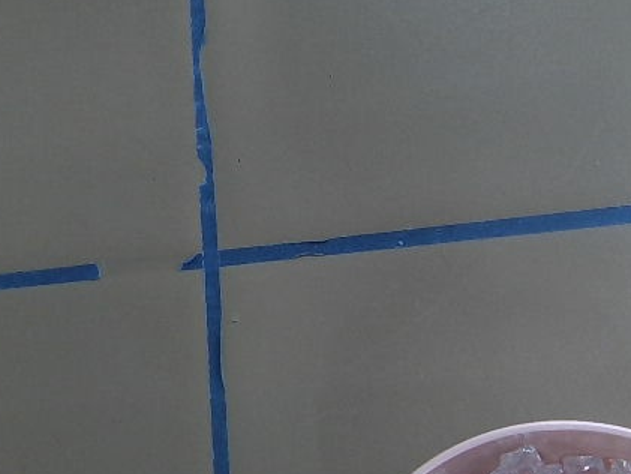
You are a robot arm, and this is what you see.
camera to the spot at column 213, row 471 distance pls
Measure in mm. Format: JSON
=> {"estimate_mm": 404}
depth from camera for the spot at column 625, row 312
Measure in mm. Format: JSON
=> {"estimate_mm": 364}
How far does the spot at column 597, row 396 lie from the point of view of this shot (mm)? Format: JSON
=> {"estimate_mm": 362}
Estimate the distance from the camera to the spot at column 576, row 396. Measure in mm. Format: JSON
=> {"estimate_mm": 364}
